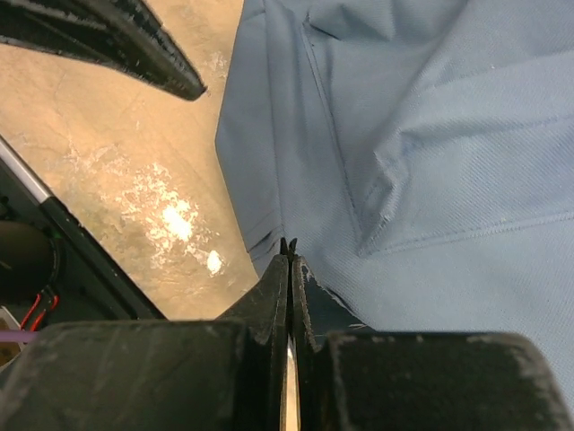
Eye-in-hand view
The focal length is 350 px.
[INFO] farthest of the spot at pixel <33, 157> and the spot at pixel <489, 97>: The spot at pixel <33, 157>
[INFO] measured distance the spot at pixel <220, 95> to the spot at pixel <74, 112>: 128 mm
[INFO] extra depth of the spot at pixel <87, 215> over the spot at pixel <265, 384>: 242 mm
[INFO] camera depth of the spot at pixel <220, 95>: 298 mm
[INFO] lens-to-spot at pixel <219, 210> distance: 290 mm
